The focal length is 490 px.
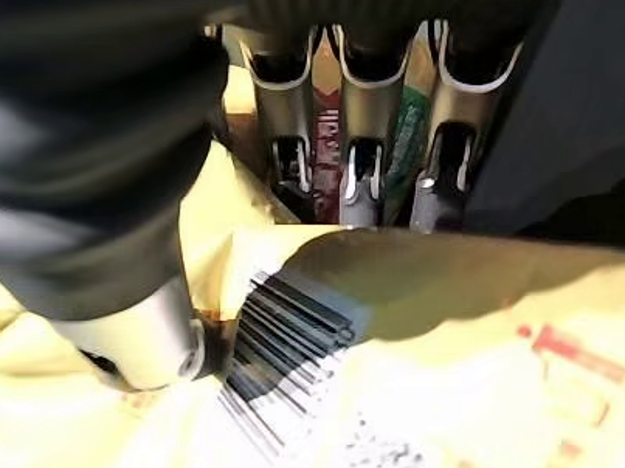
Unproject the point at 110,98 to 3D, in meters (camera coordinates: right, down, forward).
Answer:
(-0.020, -0.013, 0.050)

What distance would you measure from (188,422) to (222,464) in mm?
13

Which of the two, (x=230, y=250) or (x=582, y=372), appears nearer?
(x=582, y=372)

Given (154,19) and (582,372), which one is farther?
(582,372)

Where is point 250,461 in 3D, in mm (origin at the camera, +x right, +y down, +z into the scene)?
(-12, 44, 91)

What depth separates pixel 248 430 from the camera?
9.3 centimetres

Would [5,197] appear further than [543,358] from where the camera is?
No

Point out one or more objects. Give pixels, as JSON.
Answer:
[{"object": "yellow chip bag", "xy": [438, 443]}]

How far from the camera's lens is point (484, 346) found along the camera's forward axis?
8.6 centimetres

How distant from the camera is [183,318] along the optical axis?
0.268 feet

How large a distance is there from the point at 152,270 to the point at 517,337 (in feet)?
0.202

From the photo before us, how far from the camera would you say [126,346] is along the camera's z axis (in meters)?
0.077

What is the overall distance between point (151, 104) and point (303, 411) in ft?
0.203

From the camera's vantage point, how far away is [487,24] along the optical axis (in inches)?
3.61

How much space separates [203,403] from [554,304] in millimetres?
70

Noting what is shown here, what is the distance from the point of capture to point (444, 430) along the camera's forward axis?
8.3 cm

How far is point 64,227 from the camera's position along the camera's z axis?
5.5cm

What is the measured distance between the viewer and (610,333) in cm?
8.1
